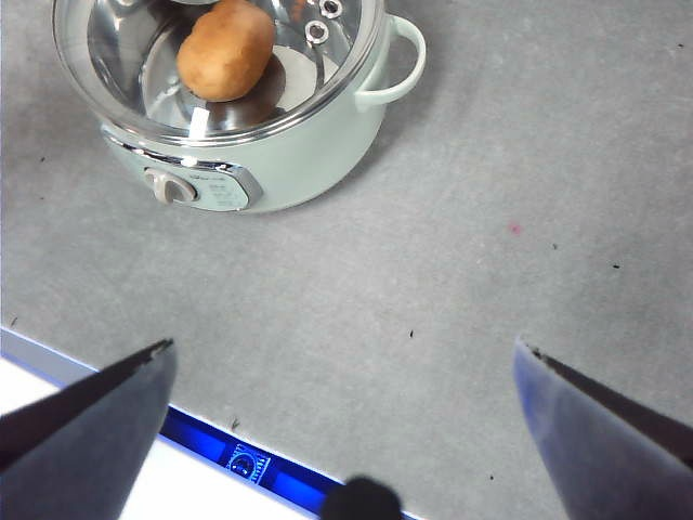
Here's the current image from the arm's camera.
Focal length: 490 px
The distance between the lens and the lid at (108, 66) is 36.3cm.
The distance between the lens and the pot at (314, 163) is 38.1cm.
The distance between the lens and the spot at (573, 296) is 42.3cm.
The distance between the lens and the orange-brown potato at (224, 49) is 37.9cm.
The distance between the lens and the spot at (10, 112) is 50.1cm.
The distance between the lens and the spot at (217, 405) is 40.9cm.
